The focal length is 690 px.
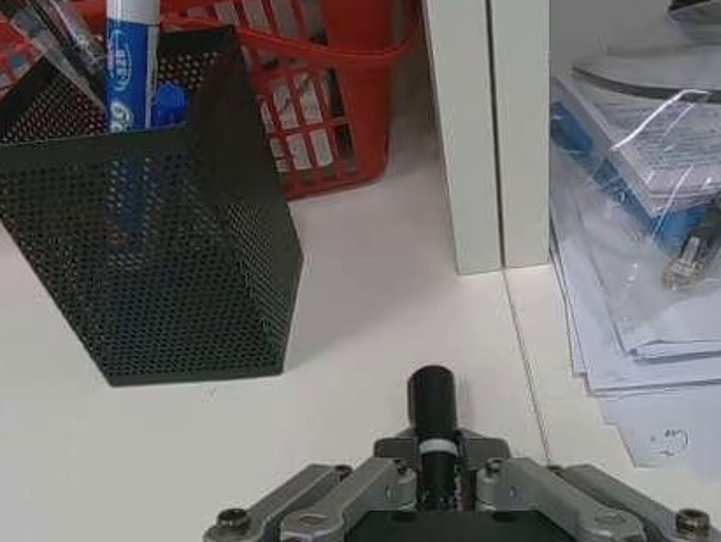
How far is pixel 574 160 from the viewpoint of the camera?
0.971ft

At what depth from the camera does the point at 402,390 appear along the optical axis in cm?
24.8

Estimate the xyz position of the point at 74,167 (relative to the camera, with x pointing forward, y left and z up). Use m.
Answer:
(0.206, 0.083, 0.030)

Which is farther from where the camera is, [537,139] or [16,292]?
[16,292]

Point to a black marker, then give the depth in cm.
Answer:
(432,406), 21.0 cm

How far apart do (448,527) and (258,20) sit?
0.218 metres

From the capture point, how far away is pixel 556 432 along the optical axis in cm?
22.2

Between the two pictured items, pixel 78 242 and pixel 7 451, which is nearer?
pixel 78 242

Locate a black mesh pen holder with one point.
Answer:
(142, 209)

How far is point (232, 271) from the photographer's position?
0.756 feet

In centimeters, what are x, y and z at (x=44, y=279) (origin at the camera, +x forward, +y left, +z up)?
(24.0, 10.7, -0.3)

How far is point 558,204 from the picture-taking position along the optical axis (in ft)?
0.945

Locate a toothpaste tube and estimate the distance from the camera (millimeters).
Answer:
[128, 25], 230 millimeters

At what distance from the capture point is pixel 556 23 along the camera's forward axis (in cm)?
38.4

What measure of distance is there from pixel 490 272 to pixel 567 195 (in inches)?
1.86

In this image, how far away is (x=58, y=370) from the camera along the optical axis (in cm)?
28.9

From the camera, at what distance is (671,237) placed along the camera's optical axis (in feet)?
0.807

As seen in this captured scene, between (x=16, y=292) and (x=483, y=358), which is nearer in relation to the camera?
(x=483, y=358)

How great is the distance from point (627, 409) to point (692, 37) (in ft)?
0.662

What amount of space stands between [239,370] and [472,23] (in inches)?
5.89
